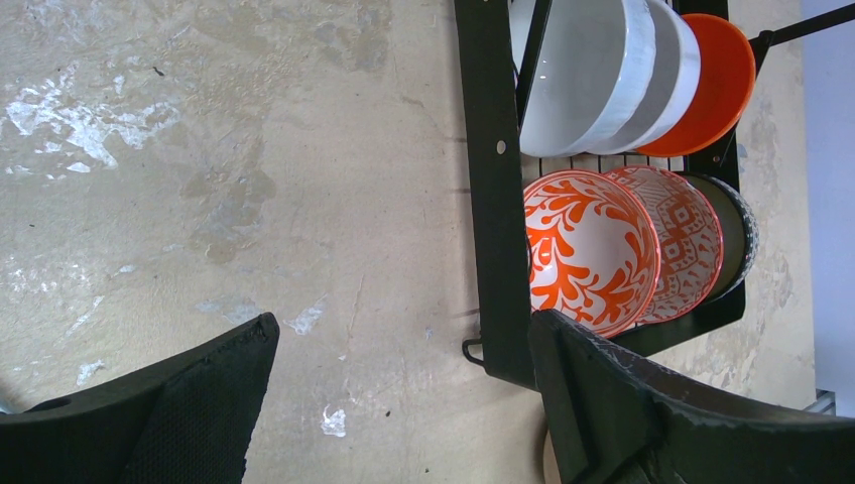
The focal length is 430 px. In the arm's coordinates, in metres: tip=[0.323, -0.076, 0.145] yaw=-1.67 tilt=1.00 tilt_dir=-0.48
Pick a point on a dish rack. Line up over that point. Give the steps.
Dish rack: pixel (503, 168)
Where the gripper would land: (306, 299)
Error right in the picture ~ 0.102 m
Error up in the picture ~ 0.080 m
Picture right, in the arm's axes = (cos(yaw), sin(yaw)) = (cos(-1.67), sin(-1.67)) = (-0.099, -0.995)
Picture up, in the arm's axes = (-sin(yaw), cos(yaw)) = (0.995, -0.099)
Move = error right * picture right + error up * picture up = 0.102 * (-0.099, -0.995) + 0.080 * (0.995, -0.099) = (0.070, -0.109) m
New position = tip + move = (0.323, -0.076) + (0.070, -0.109) = (0.393, -0.185) m
Distance to move = sqrt(0.070**2 + (-0.109)**2) = 0.130 m
Lined up already (within 0.02 m)? 0.130 >= 0.02, so no
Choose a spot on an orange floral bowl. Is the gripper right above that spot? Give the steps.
Orange floral bowl: pixel (589, 224)
Where the gripper would land: (306, 299)
Error right in the picture ~ 0.194 m
Error up in the picture ~ 0.053 m
Picture right, in the arm's axes = (cos(yaw), sin(yaw)) = (cos(-1.67), sin(-1.67)) = (-0.099, -0.995)
Picture up, in the arm's axes = (-sin(yaw), cos(yaw)) = (0.995, -0.099)
Move = error right * picture right + error up * picture up = 0.194 * (-0.099, -0.995) + 0.053 * (0.995, -0.099) = (0.034, -0.198) m
New position = tip + move = (0.323, -0.076) + (0.034, -0.198) = (0.357, -0.274) m
Distance to move = sqrt(0.034**2 + (-0.198)**2) = 0.201 m
Lined up (within 0.02 m)? 0.201 >= 0.02, so no
